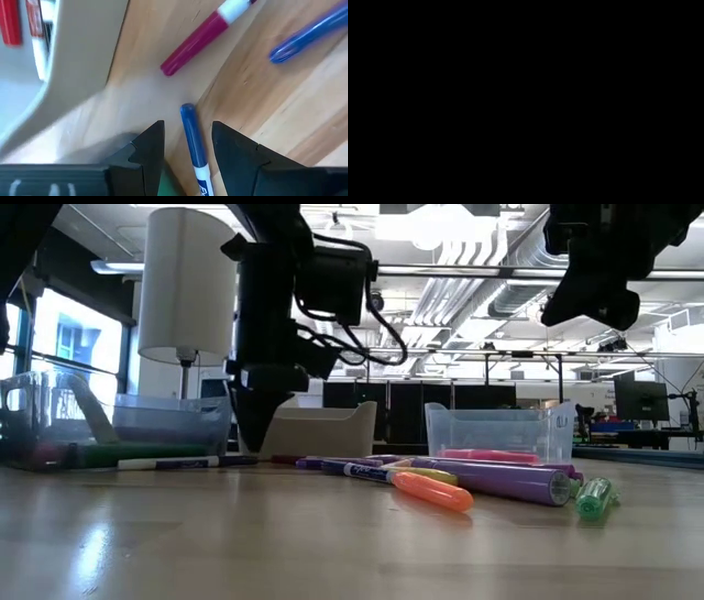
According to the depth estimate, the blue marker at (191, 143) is 12.3 cm from the camera.
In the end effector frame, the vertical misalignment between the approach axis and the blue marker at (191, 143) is 1.5 cm down.
